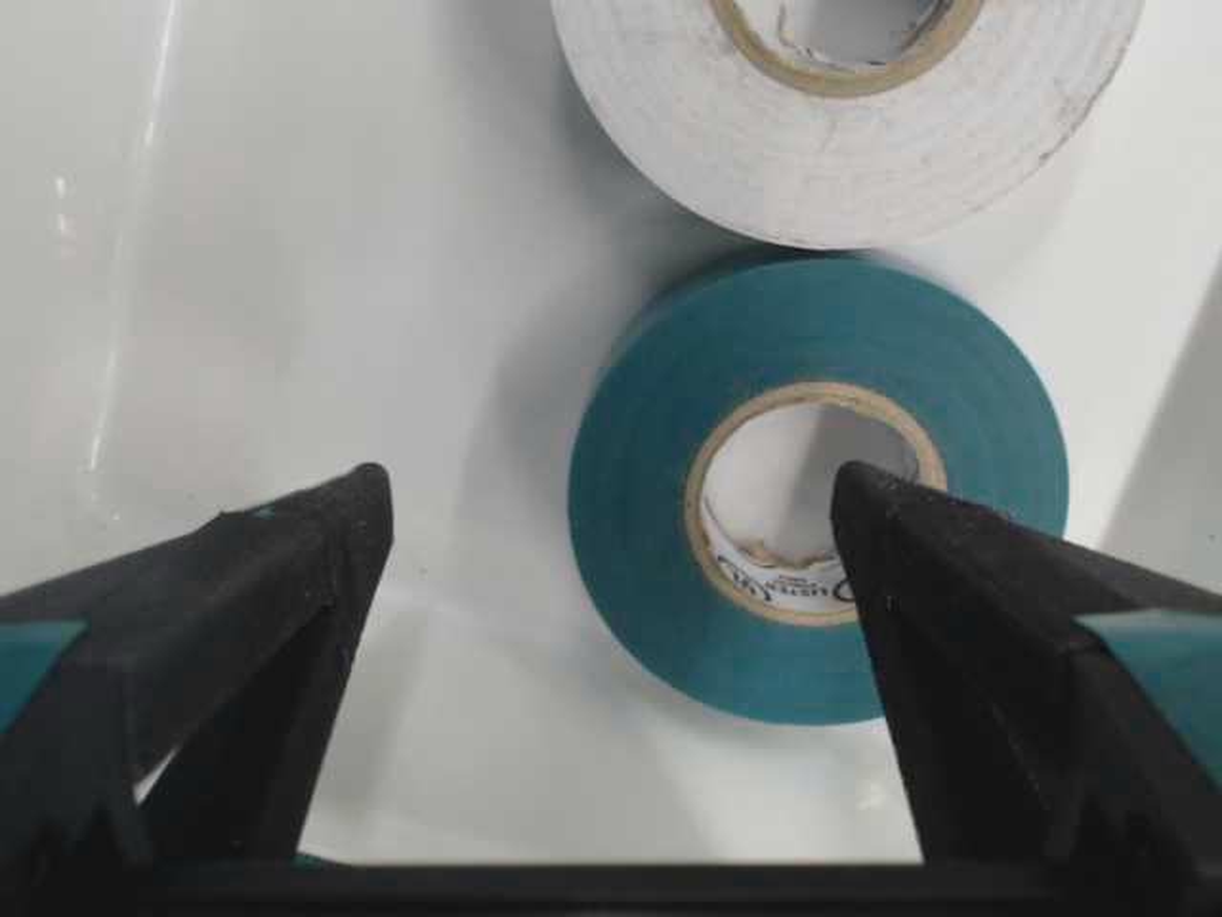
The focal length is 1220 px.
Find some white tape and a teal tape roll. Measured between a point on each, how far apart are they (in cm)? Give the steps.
White tape: pixel (791, 144), depth ≈ 15.9 cm
Teal tape roll: pixel (804, 325), depth ≈ 16.6 cm
Difference across the image ≈ 2.3 cm
Depth difference = 16.6 − 15.9 = 0.7 cm
Straight-line distance = √(difference across the image² + depth difference²) = √(2.3² + 0.7²) = 2.4 cm
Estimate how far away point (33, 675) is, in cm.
9.2
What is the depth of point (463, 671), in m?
0.198
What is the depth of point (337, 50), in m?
0.178
